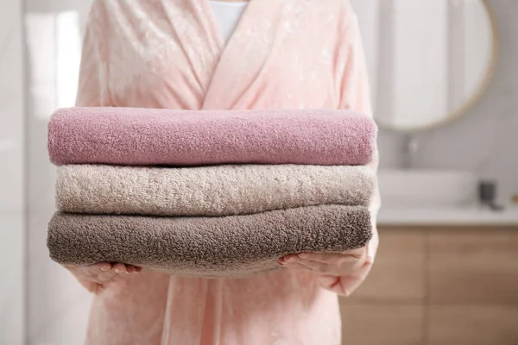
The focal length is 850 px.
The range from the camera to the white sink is 250.1 centimeters.
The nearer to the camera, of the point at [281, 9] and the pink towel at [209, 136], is the pink towel at [209, 136].
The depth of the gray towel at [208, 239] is 94.1 centimeters.
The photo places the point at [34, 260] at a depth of 207.7 centimeters.
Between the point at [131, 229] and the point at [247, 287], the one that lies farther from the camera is the point at [247, 287].
